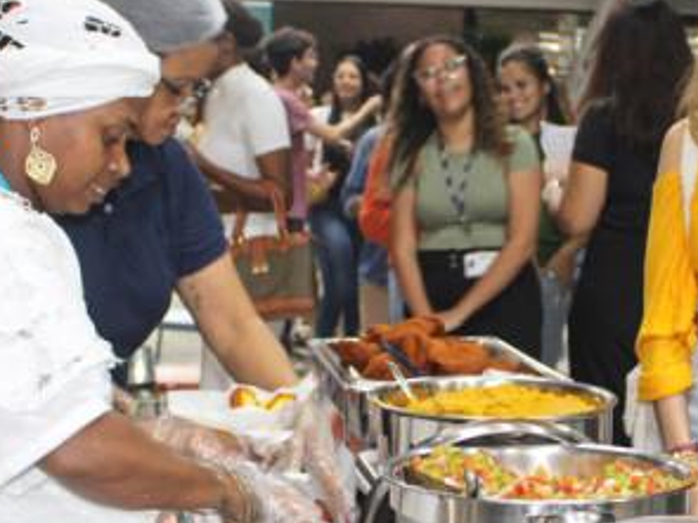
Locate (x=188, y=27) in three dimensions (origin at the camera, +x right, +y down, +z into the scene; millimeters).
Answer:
(-206, -303, 2015)

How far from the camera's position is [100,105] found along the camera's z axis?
60.1 inches

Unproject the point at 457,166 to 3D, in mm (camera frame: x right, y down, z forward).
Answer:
(311, -270, 4334)

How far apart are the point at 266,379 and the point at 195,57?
702 millimetres

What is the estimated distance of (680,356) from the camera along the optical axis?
2317mm

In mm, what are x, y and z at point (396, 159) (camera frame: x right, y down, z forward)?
(138, -293, 4406)

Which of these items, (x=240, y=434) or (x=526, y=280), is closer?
(x=240, y=434)

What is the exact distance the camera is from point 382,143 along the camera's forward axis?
14.9ft

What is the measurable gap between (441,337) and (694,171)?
1.07 meters

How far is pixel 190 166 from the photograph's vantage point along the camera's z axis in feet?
7.81

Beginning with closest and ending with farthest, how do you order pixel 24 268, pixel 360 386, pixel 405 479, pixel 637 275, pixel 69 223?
pixel 24 268 < pixel 405 479 < pixel 69 223 < pixel 360 386 < pixel 637 275

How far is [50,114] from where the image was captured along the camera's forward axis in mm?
1515

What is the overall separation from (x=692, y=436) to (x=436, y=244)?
208cm

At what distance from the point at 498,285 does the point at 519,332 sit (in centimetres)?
17

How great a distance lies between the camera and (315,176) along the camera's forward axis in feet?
24.0

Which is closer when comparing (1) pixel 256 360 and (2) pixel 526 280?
(1) pixel 256 360

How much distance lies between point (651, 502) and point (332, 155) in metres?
6.53

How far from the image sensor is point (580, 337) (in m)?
4.08

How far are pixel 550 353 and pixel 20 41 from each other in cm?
472

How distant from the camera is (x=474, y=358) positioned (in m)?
3.06

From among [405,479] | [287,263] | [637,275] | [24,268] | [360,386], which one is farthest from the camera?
[287,263]

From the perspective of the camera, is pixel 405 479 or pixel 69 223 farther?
pixel 69 223

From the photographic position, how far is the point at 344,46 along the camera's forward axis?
1498 cm
